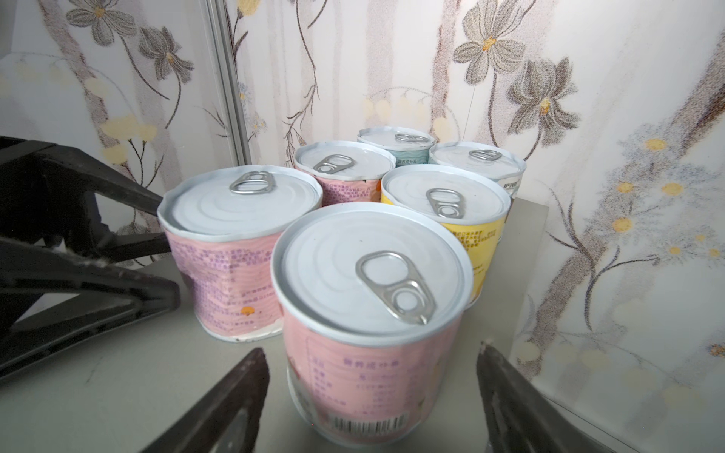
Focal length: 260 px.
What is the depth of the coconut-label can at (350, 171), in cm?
18.3
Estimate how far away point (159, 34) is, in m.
0.534
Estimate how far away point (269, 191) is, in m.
0.139
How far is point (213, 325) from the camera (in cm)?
12.9
